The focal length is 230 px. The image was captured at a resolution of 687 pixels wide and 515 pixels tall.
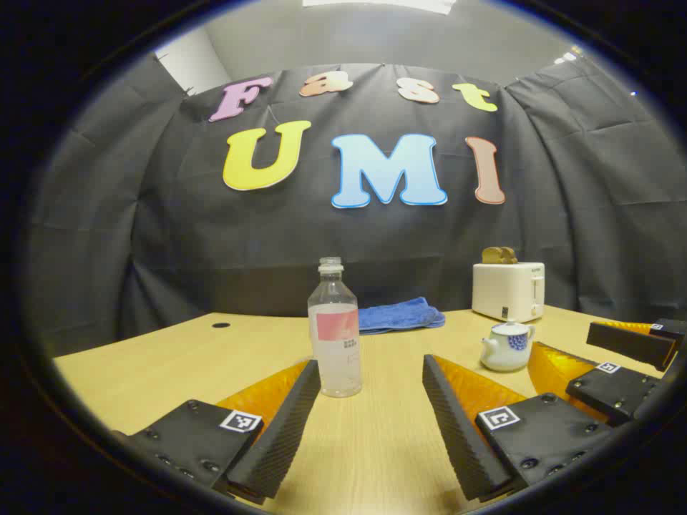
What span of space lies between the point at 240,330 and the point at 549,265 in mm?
1206

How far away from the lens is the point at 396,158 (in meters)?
0.733

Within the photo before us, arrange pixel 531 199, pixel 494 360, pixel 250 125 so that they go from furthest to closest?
1. pixel 250 125
2. pixel 531 199
3. pixel 494 360

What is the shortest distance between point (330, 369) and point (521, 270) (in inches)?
19.88

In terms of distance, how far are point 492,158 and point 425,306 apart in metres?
0.742

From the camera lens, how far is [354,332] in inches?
11.06

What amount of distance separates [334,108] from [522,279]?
3.175ft

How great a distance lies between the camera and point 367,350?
0.449 m

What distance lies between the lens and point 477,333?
453 mm

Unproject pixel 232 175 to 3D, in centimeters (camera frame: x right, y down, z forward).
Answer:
(-43.8, -36.1, 76.8)

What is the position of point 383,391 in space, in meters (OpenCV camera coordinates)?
(0.054, 0.220, 0.274)

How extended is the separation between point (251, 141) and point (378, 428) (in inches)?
41.26

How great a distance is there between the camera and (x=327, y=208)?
739mm

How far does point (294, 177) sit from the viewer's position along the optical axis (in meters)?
0.752

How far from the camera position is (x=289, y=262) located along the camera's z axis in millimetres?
738

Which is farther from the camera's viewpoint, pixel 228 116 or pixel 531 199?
pixel 228 116

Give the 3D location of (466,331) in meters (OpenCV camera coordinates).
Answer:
(0.304, 0.212, 0.485)

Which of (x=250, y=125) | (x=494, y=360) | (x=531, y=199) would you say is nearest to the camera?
(x=494, y=360)

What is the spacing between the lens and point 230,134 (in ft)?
2.575

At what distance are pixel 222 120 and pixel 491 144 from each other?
1.241m

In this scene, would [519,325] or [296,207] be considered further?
[296,207]

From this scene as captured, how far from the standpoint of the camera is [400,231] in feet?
2.367

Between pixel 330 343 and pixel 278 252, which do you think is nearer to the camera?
pixel 330 343
